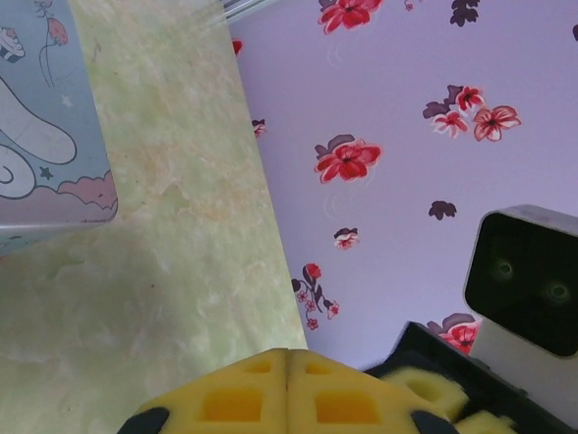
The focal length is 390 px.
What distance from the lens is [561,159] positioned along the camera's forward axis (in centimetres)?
59.3

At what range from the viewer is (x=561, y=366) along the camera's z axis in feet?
0.433

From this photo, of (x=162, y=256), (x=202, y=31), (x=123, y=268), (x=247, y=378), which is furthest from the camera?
(x=202, y=31)

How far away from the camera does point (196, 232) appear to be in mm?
397

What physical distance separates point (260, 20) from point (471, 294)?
0.749 metres

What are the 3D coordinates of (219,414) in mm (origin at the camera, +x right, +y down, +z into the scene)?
(-13, 37, 71)

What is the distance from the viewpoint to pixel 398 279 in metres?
0.652

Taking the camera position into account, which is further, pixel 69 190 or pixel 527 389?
pixel 69 190

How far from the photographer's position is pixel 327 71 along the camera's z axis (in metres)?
0.711

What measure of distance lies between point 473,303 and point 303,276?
55.5 cm

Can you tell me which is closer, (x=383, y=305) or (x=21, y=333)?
(x=21, y=333)

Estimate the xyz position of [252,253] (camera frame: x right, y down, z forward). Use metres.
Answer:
(-0.049, 0.049, 0.515)

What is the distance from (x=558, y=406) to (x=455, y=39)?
25.75 inches

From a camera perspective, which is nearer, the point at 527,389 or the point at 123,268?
the point at 527,389

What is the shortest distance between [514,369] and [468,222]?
20.66 inches

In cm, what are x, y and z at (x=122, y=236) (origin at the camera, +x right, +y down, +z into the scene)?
(-12.8, 1.5, 29.3)

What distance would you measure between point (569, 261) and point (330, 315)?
580 mm

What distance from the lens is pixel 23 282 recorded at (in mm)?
209

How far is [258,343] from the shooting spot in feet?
1.482

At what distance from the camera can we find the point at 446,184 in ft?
2.099

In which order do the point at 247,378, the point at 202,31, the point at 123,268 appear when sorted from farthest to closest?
1. the point at 202,31
2. the point at 123,268
3. the point at 247,378

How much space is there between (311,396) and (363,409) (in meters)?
0.011

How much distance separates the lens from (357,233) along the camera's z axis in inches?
26.62
